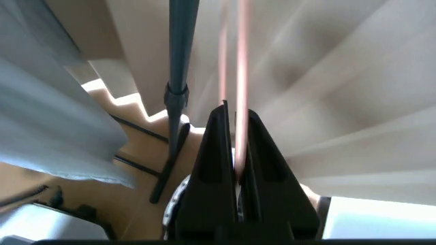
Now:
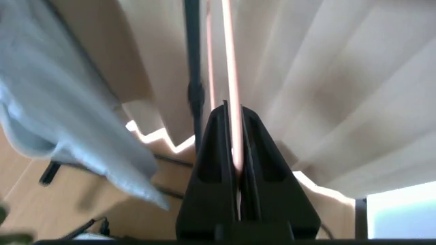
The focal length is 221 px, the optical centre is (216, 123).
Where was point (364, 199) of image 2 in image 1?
[328, 198]
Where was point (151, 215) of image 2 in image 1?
[113, 185]
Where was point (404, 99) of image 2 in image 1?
[413, 130]
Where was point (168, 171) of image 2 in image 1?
[138, 141]
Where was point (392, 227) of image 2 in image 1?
[349, 231]
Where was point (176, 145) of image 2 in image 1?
[149, 114]
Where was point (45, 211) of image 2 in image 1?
out of view
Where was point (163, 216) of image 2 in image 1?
[126, 188]
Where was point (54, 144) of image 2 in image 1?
out of view
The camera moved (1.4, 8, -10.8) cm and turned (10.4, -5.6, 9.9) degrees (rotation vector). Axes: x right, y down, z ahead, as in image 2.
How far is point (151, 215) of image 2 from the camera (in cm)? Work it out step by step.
Match in image 1: (113, 185)
Lens distortion: small
Without the rotation = (113, 185) rotated by (-10.4, 5.6, -9.9) degrees = (147, 244)
Disparity in y = 244 - 215 = 29 px
Pixels from centre = 244 - 123 = 121 px
Depth = (focal length · move down - pixels from centre · move ahead) / disparity = (221 · 8 - 121 · (-10.8)) / 29 = (1768 - (-1306.8)) / 29 = 3074.8 / 29 = 106.0 cm
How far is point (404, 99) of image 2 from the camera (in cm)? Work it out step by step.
Match in image 1: (413, 130)
Lens distortion: small
Without the rotation = (413, 130) rotated by (-10.4, 5.6, -9.9) degrees = (459, 133)
Disparity in x = 459 - 404 = 55 px
Pixels from centre = 459 - 216 = 243 px
Depth = (focal length · move right - pixels from centre · move ahead) / disparity = (221 · 1.4 - 243 · (-10.8)) / 55 = (309.4 - (-2624.4)) / 55 = 2933.8 / 55 = 53.3 cm
